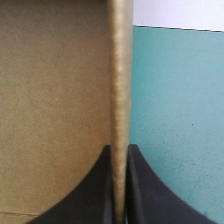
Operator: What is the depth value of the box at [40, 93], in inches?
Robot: 6.7 inches
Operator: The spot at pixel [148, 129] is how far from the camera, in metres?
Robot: 0.438 metres
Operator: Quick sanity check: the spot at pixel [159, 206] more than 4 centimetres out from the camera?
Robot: Yep
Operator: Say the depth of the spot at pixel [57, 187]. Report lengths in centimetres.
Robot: 18.6 centimetres
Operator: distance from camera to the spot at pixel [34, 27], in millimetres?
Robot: 162 millimetres
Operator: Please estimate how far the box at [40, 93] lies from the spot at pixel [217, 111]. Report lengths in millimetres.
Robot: 350 millimetres
